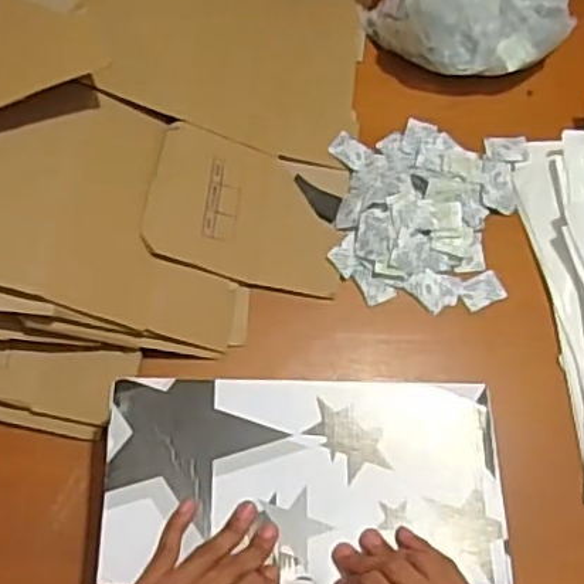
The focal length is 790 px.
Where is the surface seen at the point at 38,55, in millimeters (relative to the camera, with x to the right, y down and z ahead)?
(-217, -202, 665)

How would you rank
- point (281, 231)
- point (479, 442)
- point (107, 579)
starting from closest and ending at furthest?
point (107, 579) < point (479, 442) < point (281, 231)

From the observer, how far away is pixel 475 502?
577mm

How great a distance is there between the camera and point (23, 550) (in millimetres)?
650

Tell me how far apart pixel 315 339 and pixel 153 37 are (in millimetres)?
331

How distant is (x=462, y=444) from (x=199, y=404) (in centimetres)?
19.6

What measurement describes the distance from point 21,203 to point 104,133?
10.1 cm

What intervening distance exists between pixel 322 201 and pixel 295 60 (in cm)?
16.6

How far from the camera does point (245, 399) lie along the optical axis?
597mm

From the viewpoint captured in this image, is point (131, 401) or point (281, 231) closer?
point (131, 401)

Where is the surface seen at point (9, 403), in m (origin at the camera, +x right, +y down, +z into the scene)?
(-0.240, 0.094, 0.666)

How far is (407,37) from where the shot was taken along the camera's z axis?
80.4 centimetres

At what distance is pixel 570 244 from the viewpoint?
0.747 metres

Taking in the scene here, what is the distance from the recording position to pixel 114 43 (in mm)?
732

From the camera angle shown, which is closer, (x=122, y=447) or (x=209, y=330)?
(x=122, y=447)

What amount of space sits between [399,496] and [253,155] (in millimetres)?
352

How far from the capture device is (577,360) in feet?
2.385

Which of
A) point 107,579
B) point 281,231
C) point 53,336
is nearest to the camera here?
point 107,579

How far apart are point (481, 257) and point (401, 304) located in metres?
0.090

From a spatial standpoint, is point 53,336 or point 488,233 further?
point 488,233

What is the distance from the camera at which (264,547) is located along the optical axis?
554 millimetres

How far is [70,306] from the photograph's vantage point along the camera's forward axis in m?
0.650

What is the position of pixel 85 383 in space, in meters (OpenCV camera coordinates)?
(-0.179, 0.079, 0.684)
